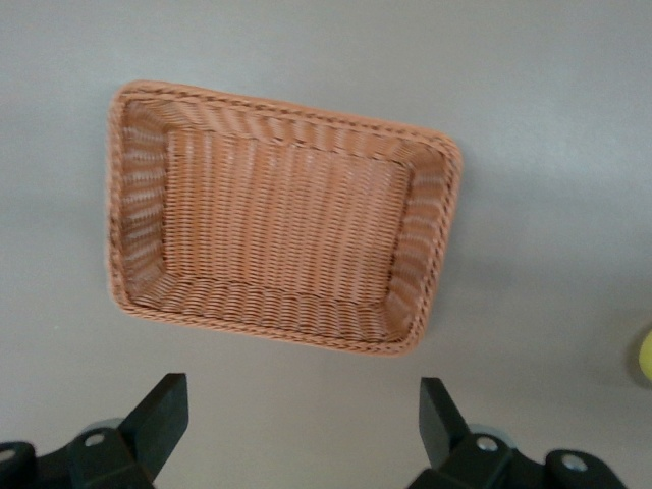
From the end effector fingertips to the brown wicker basket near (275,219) it is 31.4 centimetres.
